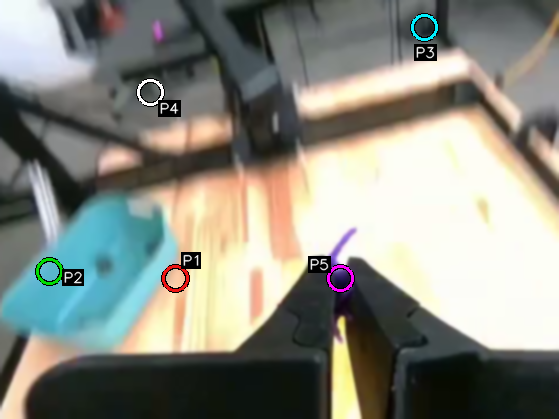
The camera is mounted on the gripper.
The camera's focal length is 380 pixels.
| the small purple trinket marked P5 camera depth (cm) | 9.1 |
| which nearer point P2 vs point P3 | point P2 |
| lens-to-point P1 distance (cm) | 54.3 |
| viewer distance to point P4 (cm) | 300.7 |
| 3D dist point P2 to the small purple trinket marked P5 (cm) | 54.5 |
